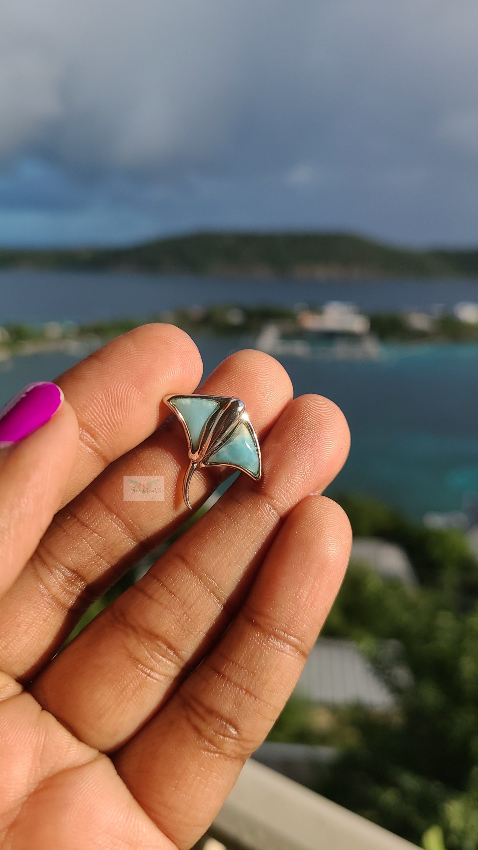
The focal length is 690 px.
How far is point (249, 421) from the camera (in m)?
0.121
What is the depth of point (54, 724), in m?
0.112
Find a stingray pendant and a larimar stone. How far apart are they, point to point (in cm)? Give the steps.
Stingray pendant: pixel (216, 434), depth ≈ 11.8 cm
Larimar stone: pixel (239, 450), depth ≈ 11.9 cm
Difference in the image plane ≈ 0.5 cm
Depth difference = 11.9 - 11.8 = 0.1 cm
Distance = √(difference in the image plane² + depth difference²) = √(0.5² + 0.1²) = 0.5 cm
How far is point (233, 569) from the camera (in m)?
0.117
